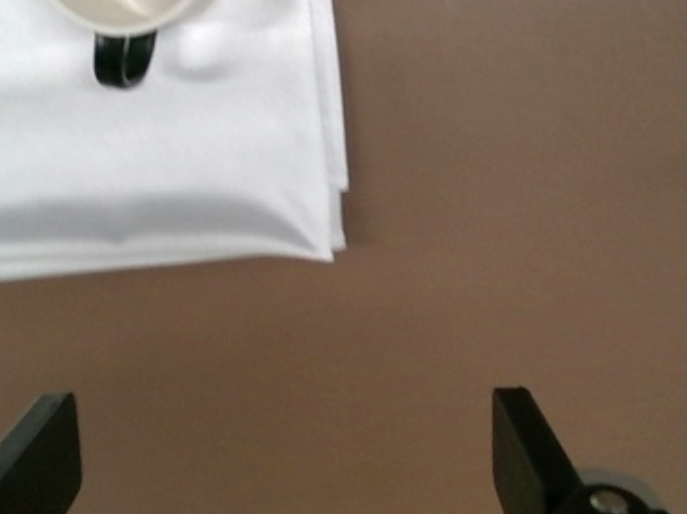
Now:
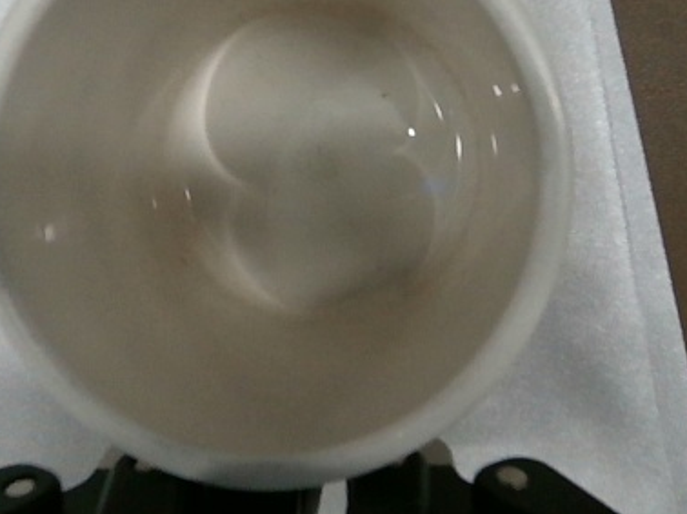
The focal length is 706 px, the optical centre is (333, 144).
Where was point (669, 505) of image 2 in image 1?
[315, 50]
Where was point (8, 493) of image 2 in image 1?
on the gripper
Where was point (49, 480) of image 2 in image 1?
on the gripper
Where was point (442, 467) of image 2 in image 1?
on the gripper
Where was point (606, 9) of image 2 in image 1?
out of view
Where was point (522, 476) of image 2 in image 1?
on the gripper
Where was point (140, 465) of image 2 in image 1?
on the gripper
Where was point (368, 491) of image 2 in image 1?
on the gripper
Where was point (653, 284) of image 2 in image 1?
out of view
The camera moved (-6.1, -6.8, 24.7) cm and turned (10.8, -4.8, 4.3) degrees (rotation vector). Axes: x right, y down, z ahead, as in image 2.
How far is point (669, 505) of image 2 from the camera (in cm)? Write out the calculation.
In image 1: (315, 50)
Lens distortion: small
Corrected for the turn = (315, 50) rotated by (-10.8, 4.8, -4.3) degrees = (372, 183)
Parallax in y = 183 - 505 = -322 px
Pixels from centre = 183 - 144 = 39 px
Depth = (focal length * move down - pixels from centre * move ahead) / parallax = (706 * (-6.8) - 39 * 24.7) / (-322) = (-4800.8 - 963.3) / (-322) = -5764.1 / (-322) = 17.9 cm
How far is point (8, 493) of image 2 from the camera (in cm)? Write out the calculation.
In image 1: it moves with the camera, so can't triangulate
Depth by eye ≈ 10.7 cm
